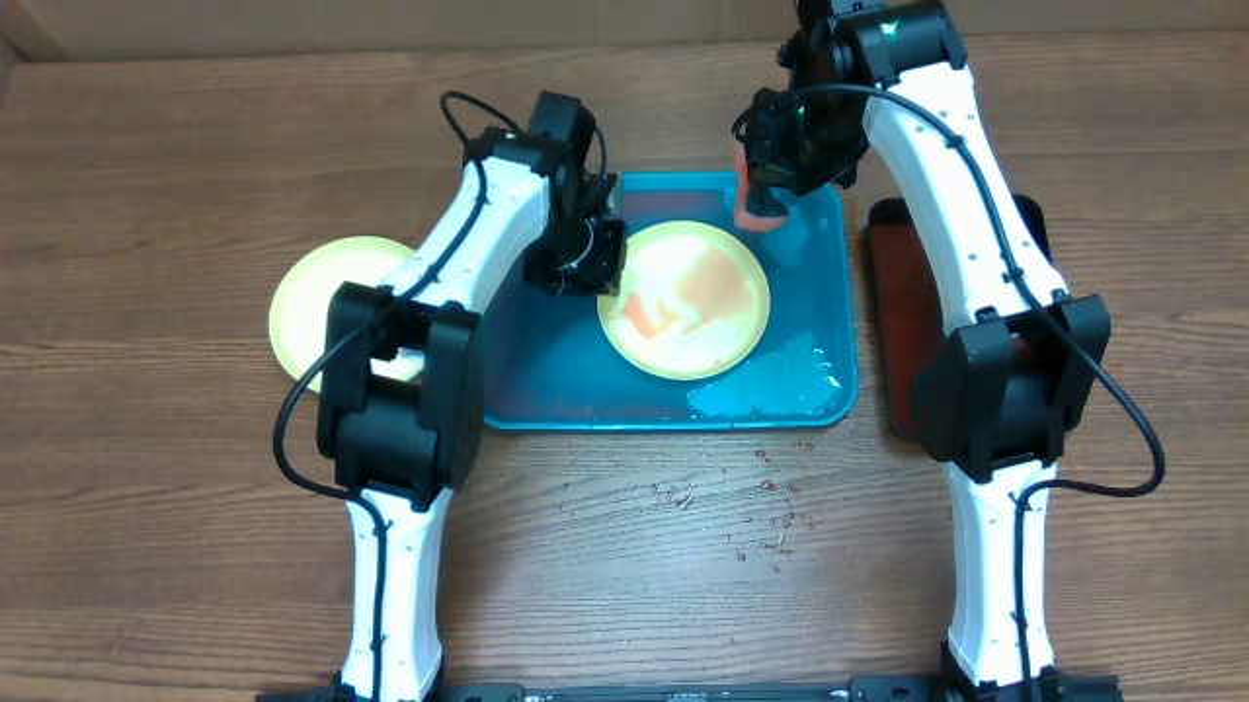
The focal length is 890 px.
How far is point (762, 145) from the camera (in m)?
0.76
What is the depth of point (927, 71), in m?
0.59
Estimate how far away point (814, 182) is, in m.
0.79
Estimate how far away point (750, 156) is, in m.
0.76
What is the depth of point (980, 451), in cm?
57.6
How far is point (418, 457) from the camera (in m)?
0.56
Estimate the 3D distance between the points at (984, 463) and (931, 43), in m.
0.28
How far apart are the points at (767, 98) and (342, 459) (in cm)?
46.3
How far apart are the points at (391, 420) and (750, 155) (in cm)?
38.2
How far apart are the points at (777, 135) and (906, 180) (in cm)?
19.1
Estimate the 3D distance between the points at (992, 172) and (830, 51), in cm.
13.8
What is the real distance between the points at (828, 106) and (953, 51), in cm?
9.5
